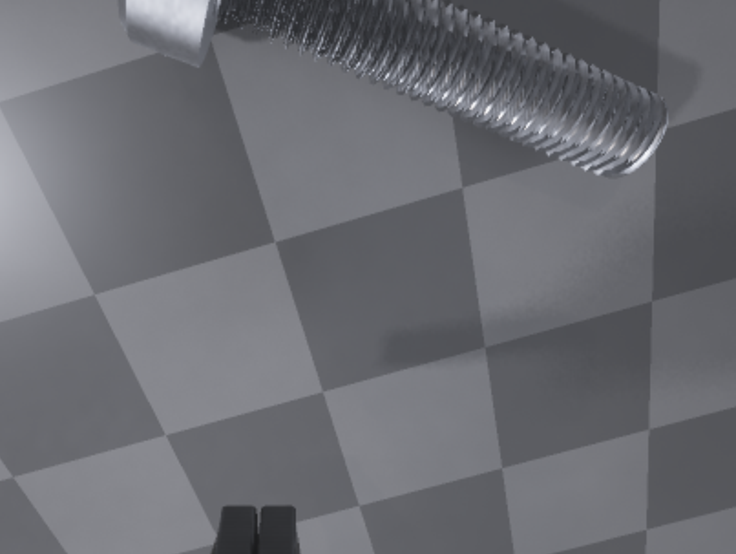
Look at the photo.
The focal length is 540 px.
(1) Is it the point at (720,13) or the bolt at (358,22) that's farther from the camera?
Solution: Farther: the point at (720,13)
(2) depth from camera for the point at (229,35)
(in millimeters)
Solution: 123 mm or so.
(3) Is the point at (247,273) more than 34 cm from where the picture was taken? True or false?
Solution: false
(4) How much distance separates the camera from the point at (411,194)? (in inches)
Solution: Looks like 6 in.
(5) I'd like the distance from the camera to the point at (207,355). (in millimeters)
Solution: Maybe 155 mm.
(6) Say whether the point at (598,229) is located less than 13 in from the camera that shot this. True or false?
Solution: true
